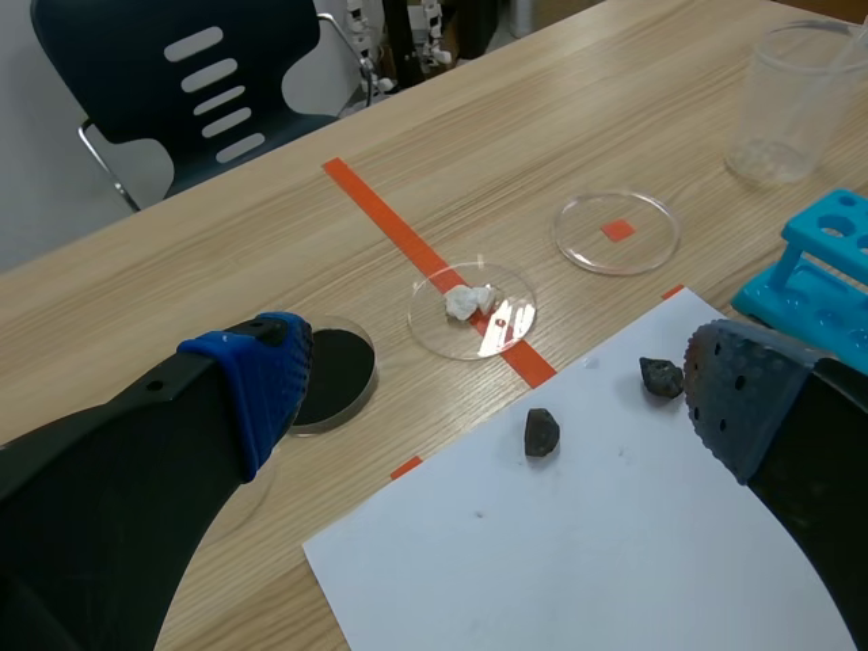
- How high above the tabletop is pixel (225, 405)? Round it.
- 22 centimetres
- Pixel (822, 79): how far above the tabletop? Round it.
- 8 centimetres
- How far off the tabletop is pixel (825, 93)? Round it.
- 7 centimetres
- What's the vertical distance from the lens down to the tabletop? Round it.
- 29 centimetres
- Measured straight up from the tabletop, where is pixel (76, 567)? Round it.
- 23 centimetres
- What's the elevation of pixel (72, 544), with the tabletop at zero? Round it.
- 23 centimetres
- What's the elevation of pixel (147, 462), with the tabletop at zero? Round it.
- 23 centimetres
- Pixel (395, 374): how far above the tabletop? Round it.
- 0 centimetres
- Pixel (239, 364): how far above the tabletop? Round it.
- 22 centimetres
